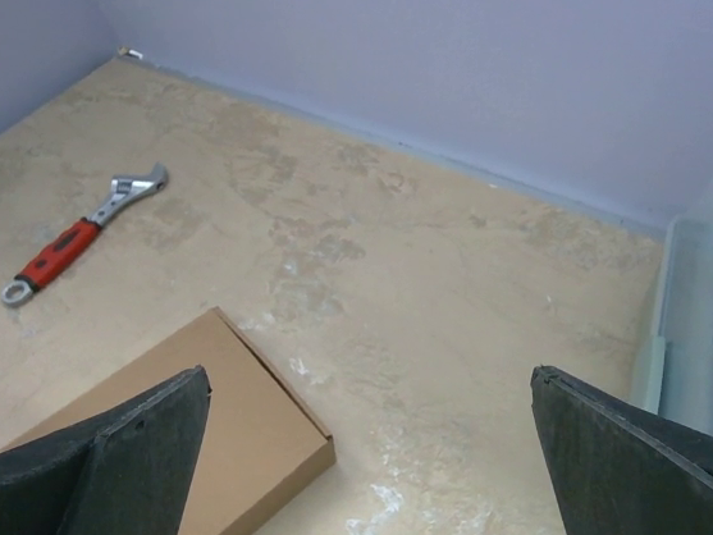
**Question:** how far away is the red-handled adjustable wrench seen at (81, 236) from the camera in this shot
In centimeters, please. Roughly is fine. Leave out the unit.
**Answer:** 69

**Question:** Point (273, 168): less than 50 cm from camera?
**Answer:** No.

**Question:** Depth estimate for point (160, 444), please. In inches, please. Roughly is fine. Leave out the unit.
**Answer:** 4

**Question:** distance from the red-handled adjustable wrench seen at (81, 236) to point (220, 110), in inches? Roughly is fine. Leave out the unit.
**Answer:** 12

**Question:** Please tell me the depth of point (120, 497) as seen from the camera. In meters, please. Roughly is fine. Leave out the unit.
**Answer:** 0.10

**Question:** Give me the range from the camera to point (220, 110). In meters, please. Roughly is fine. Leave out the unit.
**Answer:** 0.86

